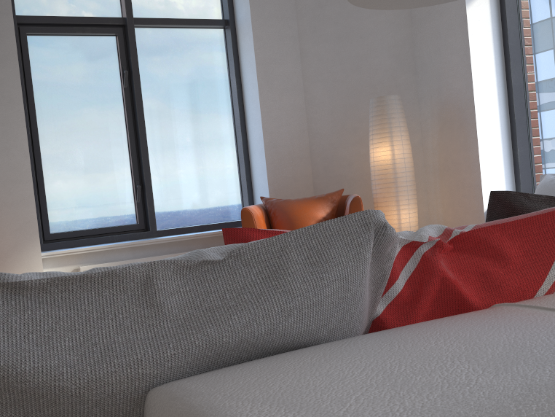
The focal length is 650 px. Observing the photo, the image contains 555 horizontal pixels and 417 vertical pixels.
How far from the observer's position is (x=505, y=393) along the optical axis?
0.42 metres

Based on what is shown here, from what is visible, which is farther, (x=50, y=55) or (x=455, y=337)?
(x=50, y=55)

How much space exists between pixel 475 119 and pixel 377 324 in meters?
4.51

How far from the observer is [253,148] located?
5.87 metres

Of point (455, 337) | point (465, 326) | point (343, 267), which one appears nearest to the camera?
point (455, 337)

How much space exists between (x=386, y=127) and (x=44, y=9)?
9.73 ft

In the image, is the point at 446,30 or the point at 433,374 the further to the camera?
the point at 446,30

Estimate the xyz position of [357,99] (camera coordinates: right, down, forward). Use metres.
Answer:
(0.70, -0.95, 5.71)

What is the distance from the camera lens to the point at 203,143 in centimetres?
592

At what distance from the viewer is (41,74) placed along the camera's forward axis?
17.4 ft

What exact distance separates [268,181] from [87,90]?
1726 millimetres

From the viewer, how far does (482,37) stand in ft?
16.4

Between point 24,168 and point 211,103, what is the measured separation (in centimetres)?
186

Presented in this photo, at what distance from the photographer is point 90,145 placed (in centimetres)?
547

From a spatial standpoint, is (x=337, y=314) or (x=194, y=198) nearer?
(x=337, y=314)

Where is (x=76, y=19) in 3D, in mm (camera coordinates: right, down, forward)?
(-1681, -1576, 5382)

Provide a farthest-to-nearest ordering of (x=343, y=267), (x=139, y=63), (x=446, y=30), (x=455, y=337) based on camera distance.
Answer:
(x=139, y=63), (x=446, y=30), (x=343, y=267), (x=455, y=337)

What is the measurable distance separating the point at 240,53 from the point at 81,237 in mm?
2173

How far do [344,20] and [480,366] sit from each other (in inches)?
218

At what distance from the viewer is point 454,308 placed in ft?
2.51

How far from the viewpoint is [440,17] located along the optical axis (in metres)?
5.21

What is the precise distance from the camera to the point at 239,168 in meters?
6.06

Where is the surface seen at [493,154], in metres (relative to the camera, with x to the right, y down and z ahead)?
(1.66, -0.42, 5.03)
